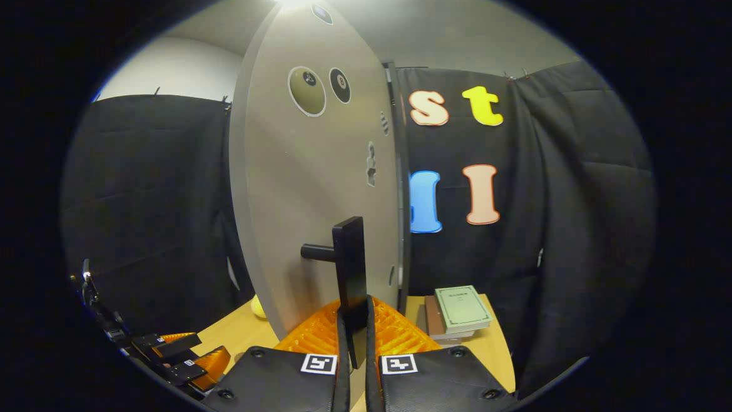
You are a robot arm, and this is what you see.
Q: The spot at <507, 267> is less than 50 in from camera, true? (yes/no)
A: yes
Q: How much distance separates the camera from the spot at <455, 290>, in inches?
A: 27.5 in
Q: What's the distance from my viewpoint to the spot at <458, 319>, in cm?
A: 51.1 cm
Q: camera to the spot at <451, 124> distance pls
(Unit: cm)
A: 82.3 cm
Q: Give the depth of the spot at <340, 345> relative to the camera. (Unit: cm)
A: 6.9 cm
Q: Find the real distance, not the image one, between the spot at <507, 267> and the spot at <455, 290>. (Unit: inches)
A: 14.4 in
